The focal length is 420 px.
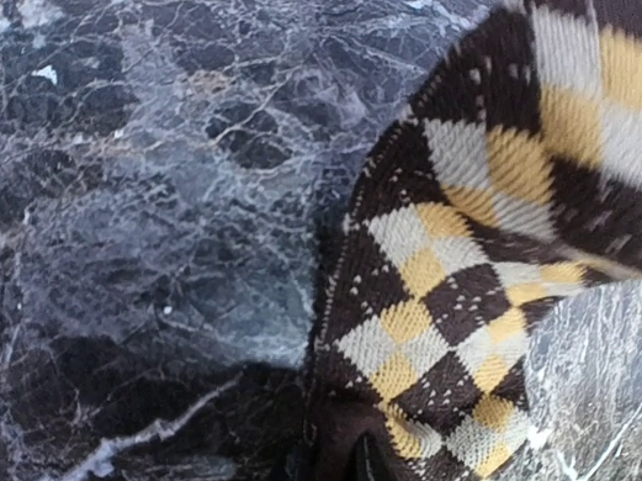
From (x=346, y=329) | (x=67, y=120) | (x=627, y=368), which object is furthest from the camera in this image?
(x=627, y=368)

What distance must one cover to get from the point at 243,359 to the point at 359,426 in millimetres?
31

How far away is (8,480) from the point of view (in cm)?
6.4

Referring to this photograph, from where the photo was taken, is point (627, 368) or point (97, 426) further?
point (627, 368)

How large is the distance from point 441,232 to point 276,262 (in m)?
0.039

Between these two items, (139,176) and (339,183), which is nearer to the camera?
(139,176)

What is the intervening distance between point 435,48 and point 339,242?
0.070m

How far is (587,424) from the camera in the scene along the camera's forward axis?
0.548 feet

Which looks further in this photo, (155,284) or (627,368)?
(627,368)

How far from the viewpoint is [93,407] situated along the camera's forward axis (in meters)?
0.075

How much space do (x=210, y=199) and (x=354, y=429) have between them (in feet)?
0.197

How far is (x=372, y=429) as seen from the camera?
91 mm

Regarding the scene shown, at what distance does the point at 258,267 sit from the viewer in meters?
0.093

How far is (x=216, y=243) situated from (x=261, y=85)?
38 mm

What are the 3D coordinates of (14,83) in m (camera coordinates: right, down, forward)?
(-0.064, -0.032, 0.067)

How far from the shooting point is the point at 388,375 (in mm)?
103

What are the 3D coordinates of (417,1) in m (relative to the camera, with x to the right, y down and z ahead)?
(0.031, -0.075, 0.117)

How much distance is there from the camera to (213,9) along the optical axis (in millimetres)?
88

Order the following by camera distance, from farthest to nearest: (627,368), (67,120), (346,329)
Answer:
(627,368), (346,329), (67,120)

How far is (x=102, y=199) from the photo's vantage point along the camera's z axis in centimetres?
7.7

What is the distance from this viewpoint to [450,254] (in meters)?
0.101

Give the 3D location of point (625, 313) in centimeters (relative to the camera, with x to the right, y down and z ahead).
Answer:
(16.4, 4.0, 18.5)

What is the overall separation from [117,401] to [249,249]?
0.145 ft
